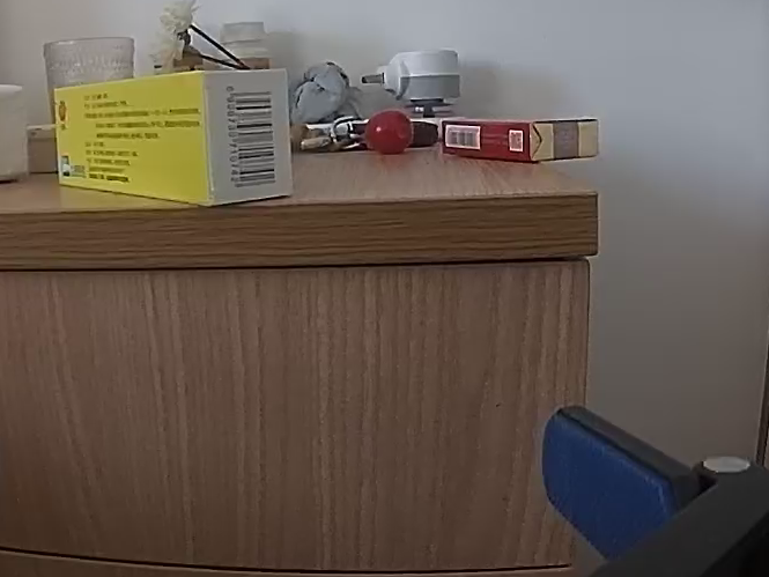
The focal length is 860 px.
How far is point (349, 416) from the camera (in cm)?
34.4
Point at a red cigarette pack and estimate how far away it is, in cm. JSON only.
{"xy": [517, 138], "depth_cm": 44.3}
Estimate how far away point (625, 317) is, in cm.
76.9
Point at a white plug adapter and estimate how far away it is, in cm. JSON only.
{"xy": [424, 74], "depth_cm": 69.4}
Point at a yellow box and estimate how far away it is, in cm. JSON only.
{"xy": [141, 138], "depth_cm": 36.3}
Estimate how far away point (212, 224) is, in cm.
33.0
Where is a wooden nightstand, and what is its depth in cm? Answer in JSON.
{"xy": [280, 409], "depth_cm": 34.8}
